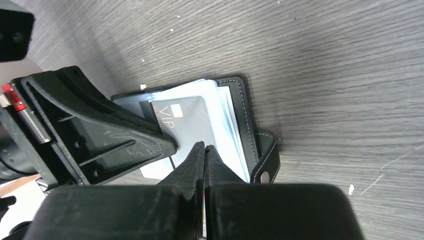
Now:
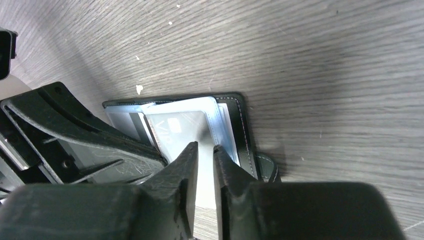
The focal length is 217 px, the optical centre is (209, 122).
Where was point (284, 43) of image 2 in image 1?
[259, 43]
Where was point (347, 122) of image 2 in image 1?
[310, 103]
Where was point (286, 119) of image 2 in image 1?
[265, 105]
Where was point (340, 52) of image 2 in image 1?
[300, 48]
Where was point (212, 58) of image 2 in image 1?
[205, 57]
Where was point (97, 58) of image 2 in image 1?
[107, 62]
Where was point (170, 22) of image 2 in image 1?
[172, 29]
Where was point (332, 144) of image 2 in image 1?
[301, 123]
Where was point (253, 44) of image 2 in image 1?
[237, 44]
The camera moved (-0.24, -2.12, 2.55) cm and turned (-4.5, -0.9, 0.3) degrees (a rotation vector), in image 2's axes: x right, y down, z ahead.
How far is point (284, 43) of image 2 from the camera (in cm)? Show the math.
Match in image 1: (259, 43)
Lens distortion: small
With the camera's turn undone = (259, 43) rotated by (4.5, 0.9, -0.3) degrees = (264, 22)
Parallax in y = 22 - 43 = -21 px
Pixels from centre = 22 - 122 = -100 px
Depth = (focal length * move down - pixels from centre * move ahead) / parallax = (217 * (-2.12) - (-100) * 2.55) / (-21) = (-460.04 - (-255)) / (-21) = -205.04 / (-21) = 9.8 cm
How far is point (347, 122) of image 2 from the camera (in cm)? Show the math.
Match in image 1: (310, 103)
Lens distortion: small
With the camera's turn undone = (310, 103) rotated by (4.5, 0.9, -0.3) degrees = (315, 85)
Parallax in y = 85 - 122 = -37 px
Pixels from centre = 85 - 122 = -37 px
Depth = (focal length * move down - pixels from centre * move ahead) / parallax = (217 * (-2.12) - (-37) * 2.55) / (-37) = (-460.04 - (-94.35)) / (-37) = -365.69 / (-37) = 9.9 cm
